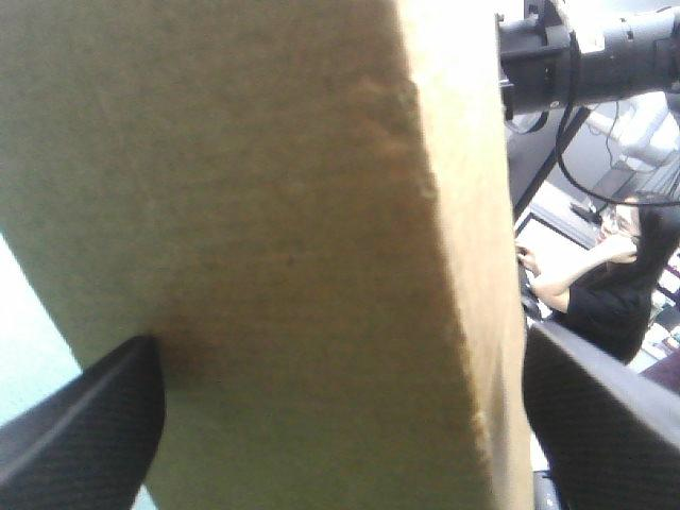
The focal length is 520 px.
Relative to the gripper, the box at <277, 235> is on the left.
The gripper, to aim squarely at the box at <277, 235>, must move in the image up.
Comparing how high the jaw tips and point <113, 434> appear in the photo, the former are higher.
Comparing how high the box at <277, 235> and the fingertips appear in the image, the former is higher.
